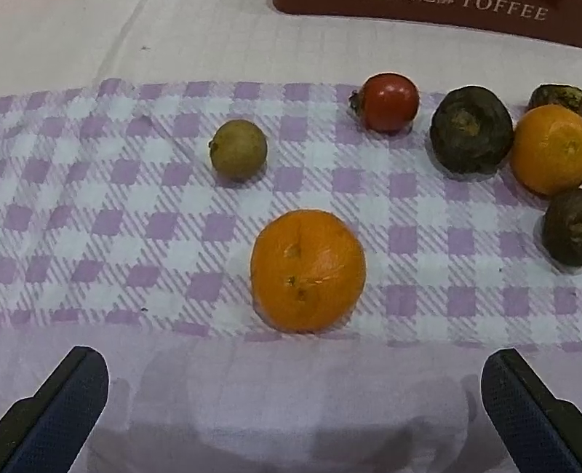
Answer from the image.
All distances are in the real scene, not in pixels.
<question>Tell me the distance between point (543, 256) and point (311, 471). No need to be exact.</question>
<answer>~0.13 meters</answer>
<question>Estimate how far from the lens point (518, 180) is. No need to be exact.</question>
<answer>The depth is 0.20 meters.</answer>
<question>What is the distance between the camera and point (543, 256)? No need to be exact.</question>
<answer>Close to 0.18 meters.</answer>
